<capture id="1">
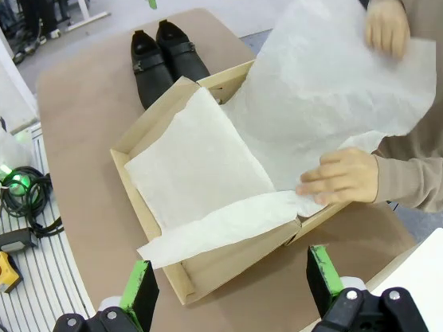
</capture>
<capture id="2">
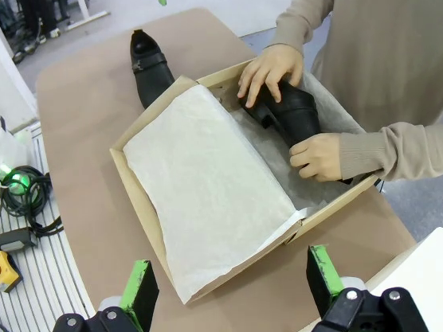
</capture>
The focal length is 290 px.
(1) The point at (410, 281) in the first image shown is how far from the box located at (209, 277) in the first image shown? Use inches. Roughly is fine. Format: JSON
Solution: {"result_in": 13}
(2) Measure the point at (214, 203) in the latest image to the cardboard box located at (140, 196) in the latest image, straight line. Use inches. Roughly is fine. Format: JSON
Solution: {"result_in": 6}
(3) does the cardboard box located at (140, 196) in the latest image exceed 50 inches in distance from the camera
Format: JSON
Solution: {"result": false}
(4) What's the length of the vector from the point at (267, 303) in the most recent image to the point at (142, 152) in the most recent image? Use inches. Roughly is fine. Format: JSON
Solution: {"result_in": 14}
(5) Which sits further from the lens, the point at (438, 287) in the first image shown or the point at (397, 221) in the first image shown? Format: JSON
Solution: {"result": "point at (397, 221) in the first image shown"}
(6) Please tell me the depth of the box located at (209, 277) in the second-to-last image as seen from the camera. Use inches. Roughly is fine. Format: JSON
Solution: {"result_in": 18}
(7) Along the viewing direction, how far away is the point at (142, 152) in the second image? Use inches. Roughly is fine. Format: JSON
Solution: {"result_in": 22}
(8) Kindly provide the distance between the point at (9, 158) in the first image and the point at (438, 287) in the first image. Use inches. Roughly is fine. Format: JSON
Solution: {"result_in": 41}
